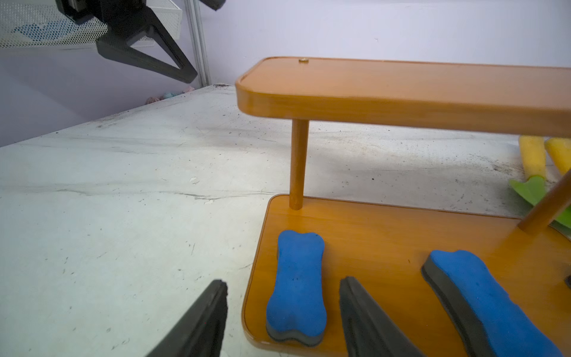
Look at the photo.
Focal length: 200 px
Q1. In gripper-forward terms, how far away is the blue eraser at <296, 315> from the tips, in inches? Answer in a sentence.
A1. The fingertips would come level with the blue eraser at <296, 315> after a forward move of 0.5 in.

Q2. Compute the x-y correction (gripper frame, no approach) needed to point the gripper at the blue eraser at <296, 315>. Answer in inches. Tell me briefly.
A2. The gripper should go 0.3 in right and 1.6 in down.

